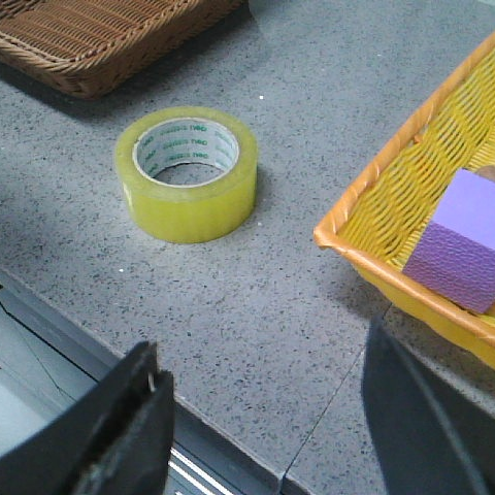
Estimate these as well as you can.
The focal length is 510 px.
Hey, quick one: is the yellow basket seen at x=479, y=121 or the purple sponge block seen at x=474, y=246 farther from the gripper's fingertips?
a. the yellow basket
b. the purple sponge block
a. the yellow basket
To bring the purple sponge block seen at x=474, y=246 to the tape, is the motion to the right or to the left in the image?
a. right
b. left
b. left
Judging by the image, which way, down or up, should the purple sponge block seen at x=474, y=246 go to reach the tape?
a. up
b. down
a. up
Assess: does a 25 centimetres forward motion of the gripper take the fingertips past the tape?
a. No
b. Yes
a. No
